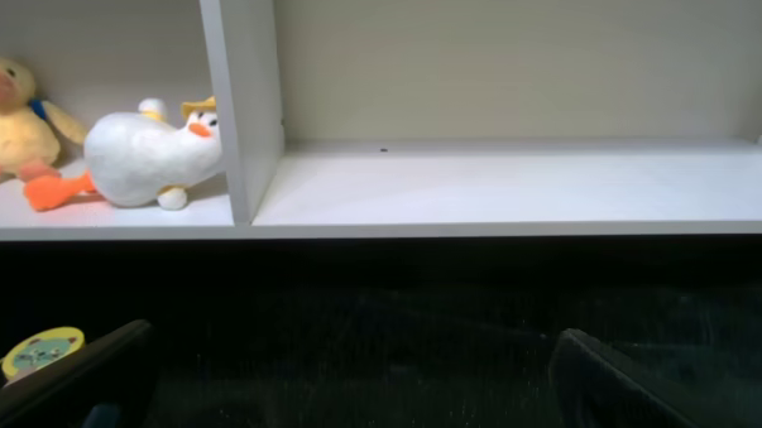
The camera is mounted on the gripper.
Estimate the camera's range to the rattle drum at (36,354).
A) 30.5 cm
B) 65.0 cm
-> A
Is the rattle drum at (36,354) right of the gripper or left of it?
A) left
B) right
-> A
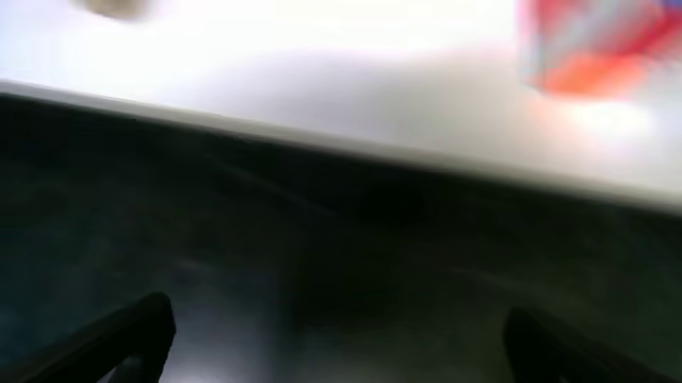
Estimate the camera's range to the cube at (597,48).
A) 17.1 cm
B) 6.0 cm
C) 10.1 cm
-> A
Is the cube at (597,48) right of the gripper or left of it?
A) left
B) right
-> B
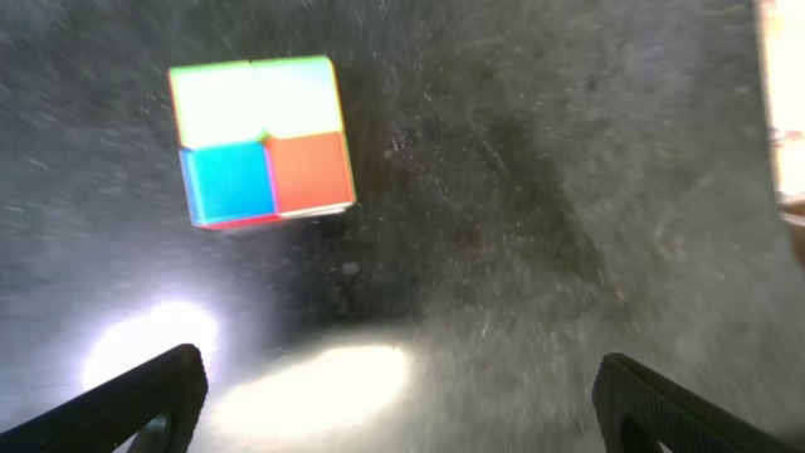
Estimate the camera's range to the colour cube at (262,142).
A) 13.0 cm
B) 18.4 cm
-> A
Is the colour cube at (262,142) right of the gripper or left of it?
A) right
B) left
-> B
